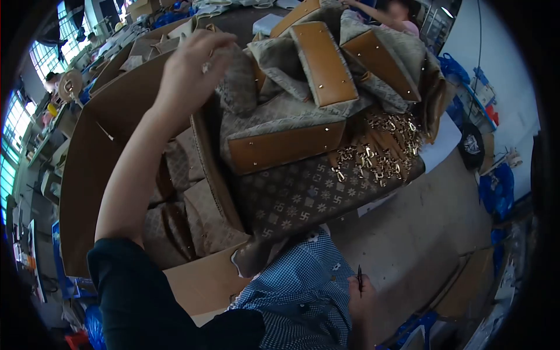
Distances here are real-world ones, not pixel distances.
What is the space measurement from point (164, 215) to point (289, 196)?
0.628m

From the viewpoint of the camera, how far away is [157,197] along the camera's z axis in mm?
758

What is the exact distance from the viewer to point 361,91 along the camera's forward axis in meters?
0.446

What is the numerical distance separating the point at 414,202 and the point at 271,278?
1408 millimetres

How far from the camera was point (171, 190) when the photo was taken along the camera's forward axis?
2.723 feet

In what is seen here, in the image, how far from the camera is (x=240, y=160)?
16.39 inches

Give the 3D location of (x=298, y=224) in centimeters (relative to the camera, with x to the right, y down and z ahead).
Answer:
(5.7, 11.5, 39.8)

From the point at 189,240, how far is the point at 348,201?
69.9 centimetres

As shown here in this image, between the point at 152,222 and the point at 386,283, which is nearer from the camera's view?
the point at 152,222

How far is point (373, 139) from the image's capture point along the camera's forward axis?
47.7cm

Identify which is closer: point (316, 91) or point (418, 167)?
point (316, 91)

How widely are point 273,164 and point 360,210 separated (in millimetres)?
822

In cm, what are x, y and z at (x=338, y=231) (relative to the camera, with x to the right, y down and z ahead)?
(45.1, 39.4, 114.6)

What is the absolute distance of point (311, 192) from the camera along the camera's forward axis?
437 millimetres

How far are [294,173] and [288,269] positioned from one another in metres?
0.278

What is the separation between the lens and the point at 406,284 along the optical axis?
890 millimetres

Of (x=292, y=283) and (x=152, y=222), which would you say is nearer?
(x=292, y=283)

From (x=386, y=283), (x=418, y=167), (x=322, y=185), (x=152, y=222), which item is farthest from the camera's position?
(x=386, y=283)

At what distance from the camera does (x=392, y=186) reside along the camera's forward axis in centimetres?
46.1

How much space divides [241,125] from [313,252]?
0.428m

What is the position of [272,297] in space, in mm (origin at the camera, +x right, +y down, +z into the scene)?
(-2, 337, 410)

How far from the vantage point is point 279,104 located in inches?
19.59

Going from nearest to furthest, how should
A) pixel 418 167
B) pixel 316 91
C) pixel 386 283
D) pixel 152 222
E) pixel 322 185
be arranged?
pixel 316 91, pixel 322 185, pixel 418 167, pixel 152 222, pixel 386 283
